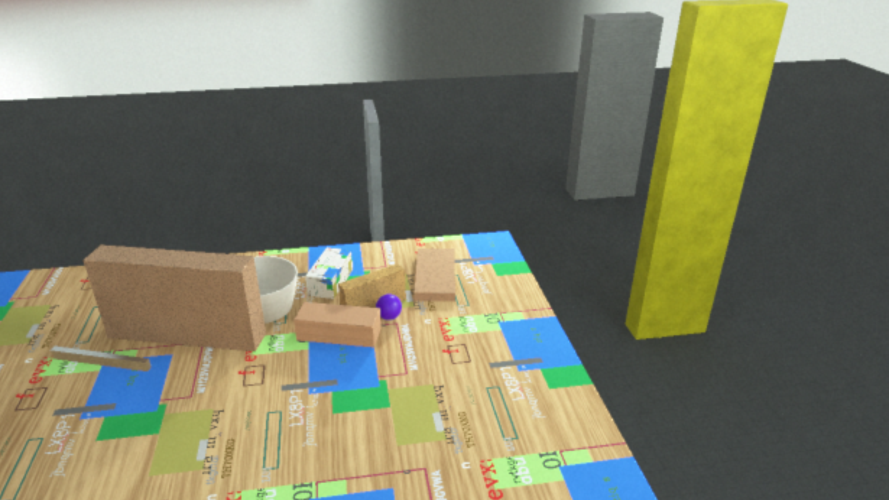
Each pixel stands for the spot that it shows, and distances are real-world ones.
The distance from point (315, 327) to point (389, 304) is 4in.
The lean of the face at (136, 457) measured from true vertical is 90°.
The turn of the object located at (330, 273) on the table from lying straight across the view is 78°.
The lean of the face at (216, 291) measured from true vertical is 0°.
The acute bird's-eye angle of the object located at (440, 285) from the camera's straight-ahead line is 0°.
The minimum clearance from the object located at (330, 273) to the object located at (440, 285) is 4in.
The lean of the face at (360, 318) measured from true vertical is 88°.
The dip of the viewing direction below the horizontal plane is 30°.
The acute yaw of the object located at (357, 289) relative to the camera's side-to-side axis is 34°.
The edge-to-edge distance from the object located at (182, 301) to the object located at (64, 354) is 2in.
